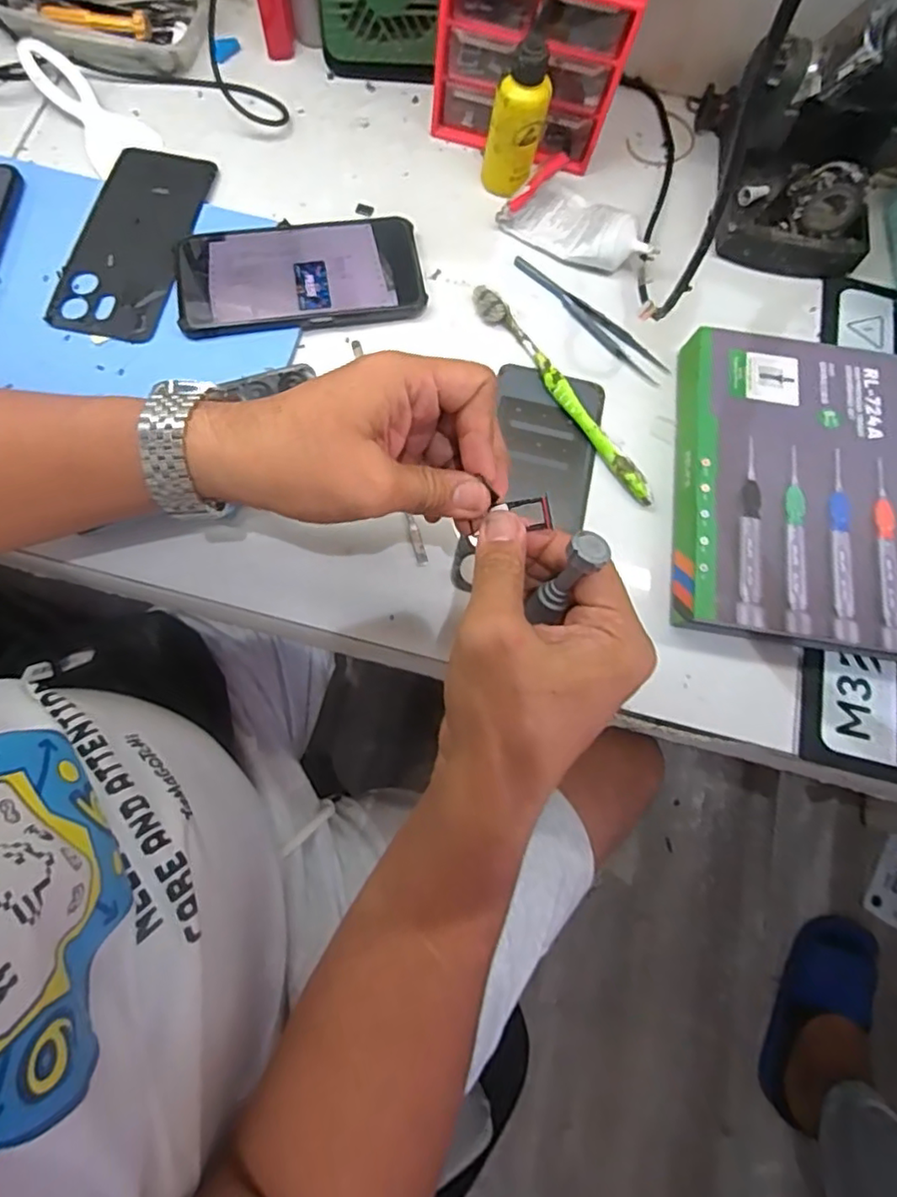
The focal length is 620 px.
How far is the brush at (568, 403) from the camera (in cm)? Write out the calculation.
Edge pixels: (475, 287), (651, 505)
True span across the line of sight ≈ 18.7 cm
Span in the image = √((651 − 475)² + (505 − 287)²) = 280 px
Depth = focal length × true span / span in the image = 620 × 18.7 / 280 = 41.4 cm
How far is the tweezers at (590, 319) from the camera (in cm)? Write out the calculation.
Edge pixels: (514, 260), (653, 380)
True span across the line of sight ≈ 12.9 cm
Span in the image = √((653 − 514)² + (380 − 260)²) = 184 px
Depth = focal length × true span / span in the image = 620 × 12.9 / 184 = 43.5 cm
